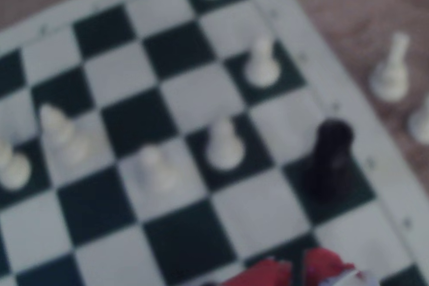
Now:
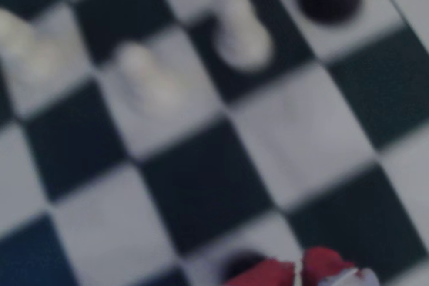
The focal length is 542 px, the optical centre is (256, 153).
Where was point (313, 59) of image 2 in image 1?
[273, 165]
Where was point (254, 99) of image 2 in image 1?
[228, 188]
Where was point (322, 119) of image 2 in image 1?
[275, 204]
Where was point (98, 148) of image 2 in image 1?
[113, 211]
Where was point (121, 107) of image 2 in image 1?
[133, 186]
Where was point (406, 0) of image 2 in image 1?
hidden
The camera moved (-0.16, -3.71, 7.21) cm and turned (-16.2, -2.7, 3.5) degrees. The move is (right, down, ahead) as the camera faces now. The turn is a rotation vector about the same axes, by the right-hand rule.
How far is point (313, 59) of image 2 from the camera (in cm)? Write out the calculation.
Same point in image 1: (273, 165)
Lens distortion: small
With the camera's turn undone = (273, 165) rotated by (16.2, 2.7, -3.5) degrees = (296, 6)
Parallax in y = 6 - 59 = -53 px
Pixels from centre = 6 - 153 = -147 px
Depth = (focal length · move down - pixels from centre · move ahead) / parallax = (542 · (-3.71) - (-147) · 7.21) / (-53) = (-2010.82 - (-1059.87)) / (-53) = -950.95 / (-53) = 17.9 cm
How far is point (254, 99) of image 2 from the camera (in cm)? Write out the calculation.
Same point in image 1: (228, 188)
Lens distortion: small
With the camera's turn undone = (228, 188) rotated by (16.2, 2.7, -3.5) degrees = (251, 34)
Parallax in y = 34 - 99 = -65 px
Pixels from centre = 34 - 153 = -119 px
Depth = (focal length · move down - pixels from centre · move ahead) / parallax = (542 · (-3.71) - (-119) · 7.21) / (-65) = (-2010.82 - (-857.99)) / (-65) = -1152.83 / (-65) = 17.7 cm
